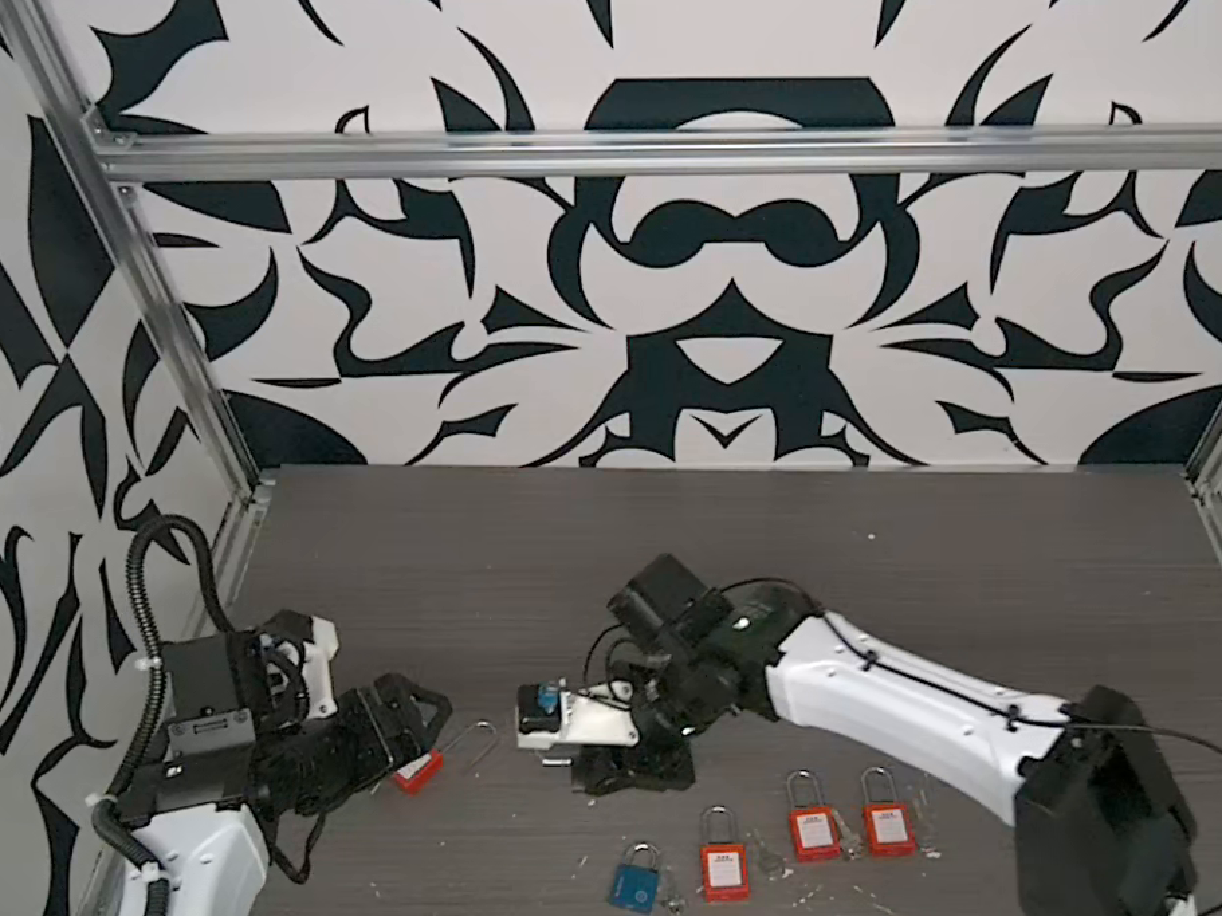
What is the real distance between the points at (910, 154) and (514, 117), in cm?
37.4
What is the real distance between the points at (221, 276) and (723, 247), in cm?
53.4
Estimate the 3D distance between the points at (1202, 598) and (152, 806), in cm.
105.9
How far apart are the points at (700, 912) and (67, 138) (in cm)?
90.7
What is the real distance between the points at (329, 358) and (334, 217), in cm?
18.8
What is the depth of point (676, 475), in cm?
127.0
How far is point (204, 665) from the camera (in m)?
0.643
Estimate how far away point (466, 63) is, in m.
0.914
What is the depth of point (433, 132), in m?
0.958
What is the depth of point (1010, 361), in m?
1.202
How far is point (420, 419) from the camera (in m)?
1.225
